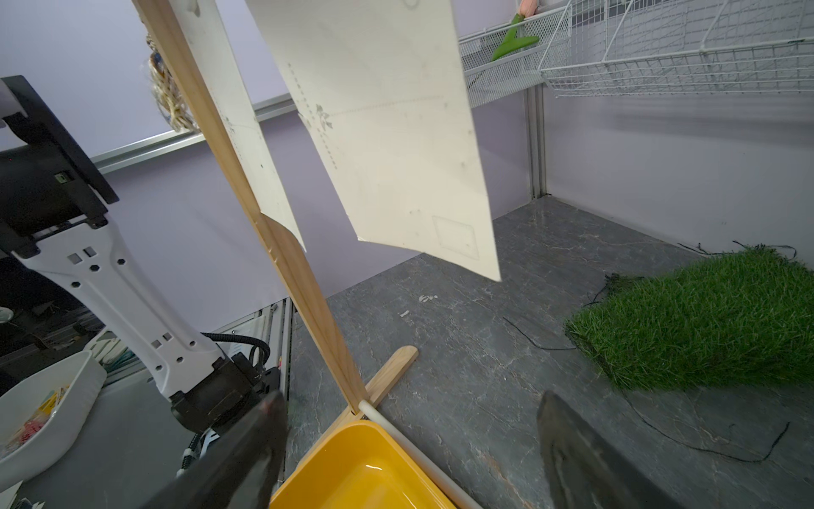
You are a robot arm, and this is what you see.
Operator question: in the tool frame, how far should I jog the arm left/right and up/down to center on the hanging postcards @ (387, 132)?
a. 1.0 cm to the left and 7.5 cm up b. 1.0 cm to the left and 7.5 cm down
a
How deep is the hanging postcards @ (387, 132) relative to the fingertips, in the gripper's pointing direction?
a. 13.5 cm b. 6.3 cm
b
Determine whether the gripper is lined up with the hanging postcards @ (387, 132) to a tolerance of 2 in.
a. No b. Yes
a
